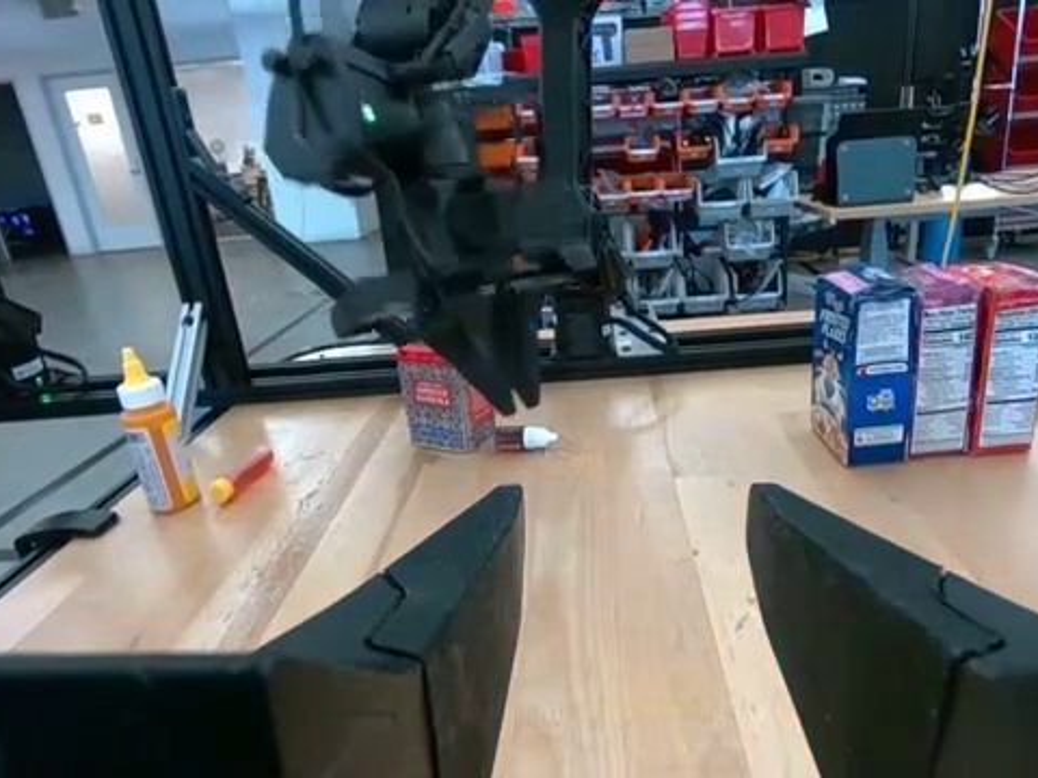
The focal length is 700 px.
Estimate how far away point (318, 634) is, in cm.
6.1
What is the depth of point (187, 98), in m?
0.626
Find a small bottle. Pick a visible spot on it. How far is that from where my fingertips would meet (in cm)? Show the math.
Where the fingertips would meet: pixel (633, 512), depth ~ 10.9 cm
Small bottle: pixel (152, 422), depth ~ 48.2 cm
Forward = object depth - fingertip depth = 48.2 - 10.9 = 37.3 cm
Right of the fingertips ~ -29.7 cm
Down from the fingertips ~ 0.1 cm
Distance = sqrt(forward**2 + right**2 + down**2) = sqrt(37.3**2 + (-29.7)**2 + 0.1**2) = 47.7 cm
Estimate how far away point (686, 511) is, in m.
0.448
